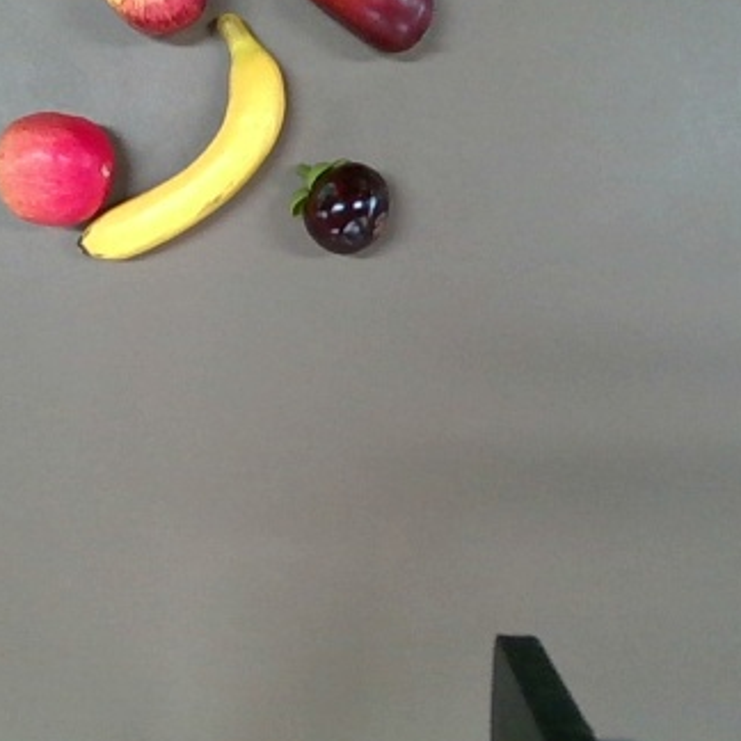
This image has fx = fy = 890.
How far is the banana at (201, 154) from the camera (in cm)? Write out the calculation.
Physical size ≈ 16.6 cm
Endpoints: (136, 258), (266, 51)
Apparent size = sqrt((266 - 136)^2 + (258 - 51)^2) = 244 px
Depth = focal length * physical size / apparent size = 890 * 16.6 / 244 = 60.5 cm
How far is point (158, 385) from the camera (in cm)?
65.5
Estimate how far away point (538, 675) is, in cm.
13.3
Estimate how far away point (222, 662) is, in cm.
68.9
